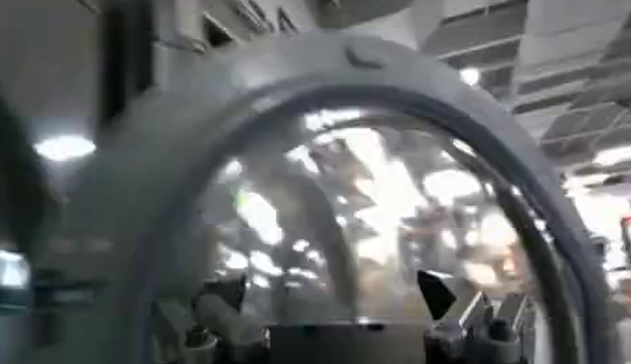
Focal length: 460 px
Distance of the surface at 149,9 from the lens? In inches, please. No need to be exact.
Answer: 21 inches from the camera.
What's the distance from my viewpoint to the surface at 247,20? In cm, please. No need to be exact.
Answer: Looks like 65 centimeters.
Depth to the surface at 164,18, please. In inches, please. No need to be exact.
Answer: That's 21 inches.
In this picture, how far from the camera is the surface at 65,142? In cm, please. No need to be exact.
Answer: Roughly 37 centimeters.
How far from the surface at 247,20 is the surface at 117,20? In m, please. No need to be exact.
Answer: Just about 0.18 meters.
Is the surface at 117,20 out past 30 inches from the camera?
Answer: no
